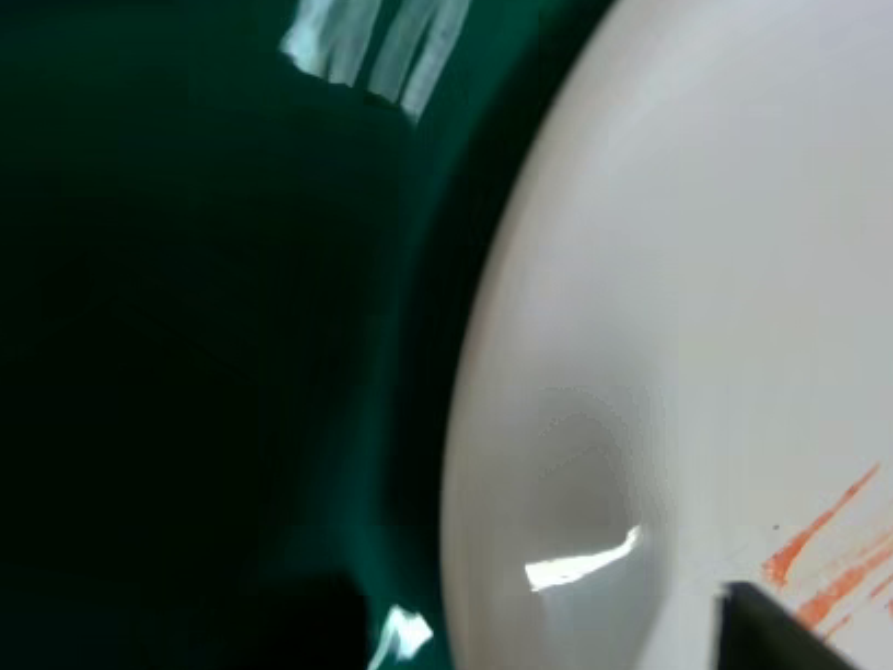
1. From the hand camera, give the white plate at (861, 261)'s vertical offset from the gripper centerline. Reply in plain English.
Moving 3.8 cm up aligns it.
2. If the hand keeps moving straight where it points, how far until the fingertips are level with the white plate? Reply in plain English.
Around 3.5 cm forward.
3. Where is the white plate left-right relative to the gripper fingers, and how far? Reply in plain English.
Looks like 5.0 cm to the right.
